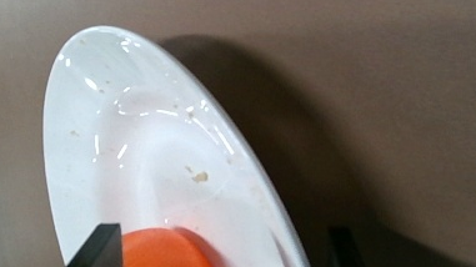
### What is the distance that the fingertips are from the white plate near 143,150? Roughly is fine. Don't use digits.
Ten centimetres

